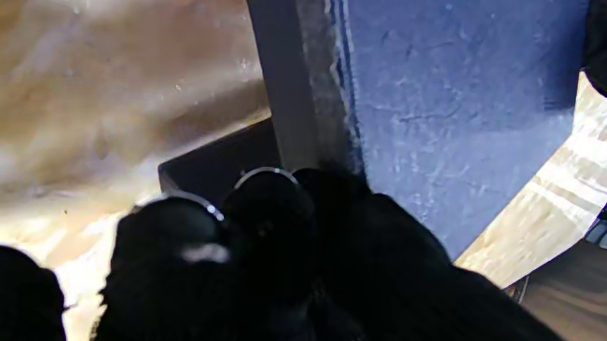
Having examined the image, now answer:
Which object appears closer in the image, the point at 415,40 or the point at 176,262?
the point at 176,262

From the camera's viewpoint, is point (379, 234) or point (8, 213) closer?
point (379, 234)

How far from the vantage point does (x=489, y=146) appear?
0.492ft

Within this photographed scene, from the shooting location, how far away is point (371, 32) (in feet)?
0.340

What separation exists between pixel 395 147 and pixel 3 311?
84 millimetres

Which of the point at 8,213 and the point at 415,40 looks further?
the point at 8,213

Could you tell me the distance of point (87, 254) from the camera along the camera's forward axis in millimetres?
213

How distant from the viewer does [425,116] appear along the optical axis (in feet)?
0.401

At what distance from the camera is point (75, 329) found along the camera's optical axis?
0.754ft

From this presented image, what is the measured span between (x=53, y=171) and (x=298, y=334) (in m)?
0.133

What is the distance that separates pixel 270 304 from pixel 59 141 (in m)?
0.126

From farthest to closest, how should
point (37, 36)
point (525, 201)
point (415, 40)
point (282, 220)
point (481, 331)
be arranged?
point (525, 201)
point (37, 36)
point (415, 40)
point (282, 220)
point (481, 331)

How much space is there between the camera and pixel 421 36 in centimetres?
11.5

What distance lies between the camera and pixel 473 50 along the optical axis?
0.428ft

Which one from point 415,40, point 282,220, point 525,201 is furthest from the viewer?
point 525,201

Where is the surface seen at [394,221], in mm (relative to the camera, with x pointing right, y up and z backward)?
(16, -9, -90)

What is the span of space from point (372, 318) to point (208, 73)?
151 millimetres

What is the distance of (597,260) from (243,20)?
91.9 centimetres

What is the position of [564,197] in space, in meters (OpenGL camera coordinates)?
(0.335, -0.038, -0.692)

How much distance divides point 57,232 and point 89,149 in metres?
0.039

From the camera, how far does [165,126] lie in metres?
0.208

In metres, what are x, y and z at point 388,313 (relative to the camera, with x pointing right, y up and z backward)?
(0.013, -0.022, -0.078)

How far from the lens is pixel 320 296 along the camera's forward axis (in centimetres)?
9.8
